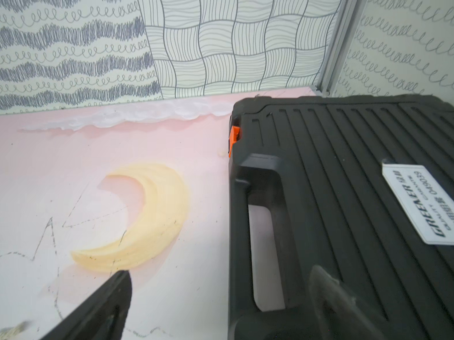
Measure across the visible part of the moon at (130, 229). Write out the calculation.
True span ≈ 14.4 cm
Edges: (111, 271), (162, 164)
Span in pixels = √((162 − 111)² + (271 − 164)²) = 119 px
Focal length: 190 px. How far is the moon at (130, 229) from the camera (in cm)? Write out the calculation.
Distance = focal length × true span / span in pixels = 190 × 14.4 / 119 = 23.0 cm
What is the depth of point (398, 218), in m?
0.144
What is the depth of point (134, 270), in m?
0.201
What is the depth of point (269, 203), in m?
0.213
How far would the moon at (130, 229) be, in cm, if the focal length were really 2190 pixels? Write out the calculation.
Distance = focal length × true span / span in pixels = 2190 × 14.4 / 119 = 265.0 cm
